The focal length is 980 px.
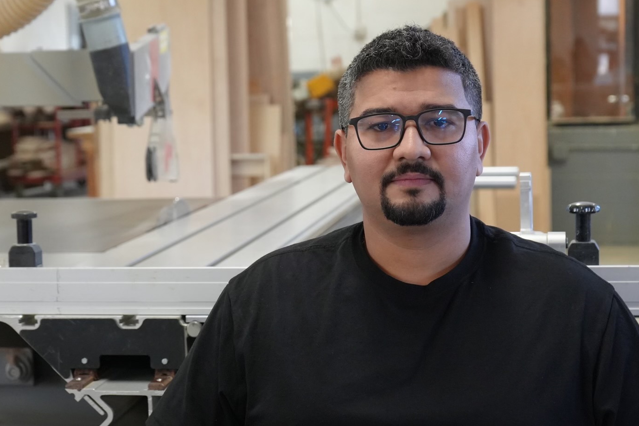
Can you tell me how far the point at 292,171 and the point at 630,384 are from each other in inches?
114

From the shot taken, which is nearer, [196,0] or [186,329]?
[186,329]

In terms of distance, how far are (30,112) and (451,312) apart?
28.7ft

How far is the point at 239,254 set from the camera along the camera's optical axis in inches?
78.4

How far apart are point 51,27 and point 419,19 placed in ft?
13.5

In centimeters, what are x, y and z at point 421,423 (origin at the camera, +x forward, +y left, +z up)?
(117, -12, -25)

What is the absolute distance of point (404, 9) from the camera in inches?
369

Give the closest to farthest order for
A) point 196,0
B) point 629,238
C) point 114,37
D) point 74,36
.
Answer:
point 114,37, point 196,0, point 629,238, point 74,36

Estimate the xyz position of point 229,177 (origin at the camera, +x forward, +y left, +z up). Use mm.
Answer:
(5048, 468, 184)

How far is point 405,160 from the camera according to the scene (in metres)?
1.23

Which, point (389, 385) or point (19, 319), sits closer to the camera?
point (389, 385)

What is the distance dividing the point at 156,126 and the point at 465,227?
1.51 metres

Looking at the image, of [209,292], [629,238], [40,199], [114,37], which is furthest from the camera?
[629,238]

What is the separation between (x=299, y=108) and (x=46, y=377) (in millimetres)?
6942

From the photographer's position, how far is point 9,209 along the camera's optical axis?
10.6 feet

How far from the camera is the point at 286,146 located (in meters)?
5.37

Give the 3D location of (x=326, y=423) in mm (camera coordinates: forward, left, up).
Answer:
(1201, -9, -258)

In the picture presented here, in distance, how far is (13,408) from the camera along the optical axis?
1.87m

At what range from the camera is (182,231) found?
7.86ft

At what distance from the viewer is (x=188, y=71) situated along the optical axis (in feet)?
16.3

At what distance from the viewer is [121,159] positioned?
5.10 m

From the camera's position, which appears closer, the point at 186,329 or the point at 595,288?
the point at 595,288

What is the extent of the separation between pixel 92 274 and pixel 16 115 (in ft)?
26.4
